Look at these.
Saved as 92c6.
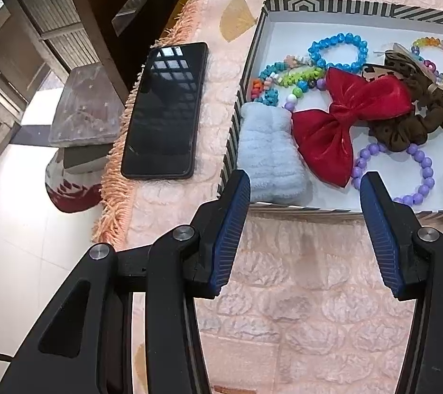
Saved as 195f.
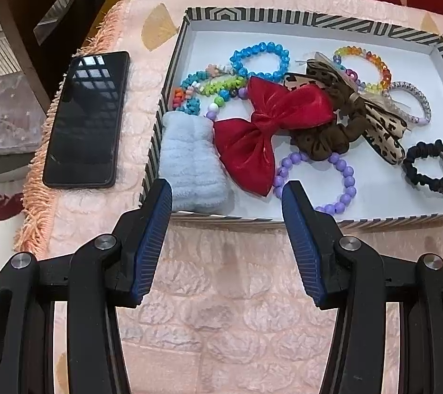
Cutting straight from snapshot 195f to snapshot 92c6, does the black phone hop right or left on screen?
Right
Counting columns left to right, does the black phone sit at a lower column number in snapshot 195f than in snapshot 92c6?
Yes
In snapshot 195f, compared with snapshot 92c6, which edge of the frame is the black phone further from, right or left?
Right
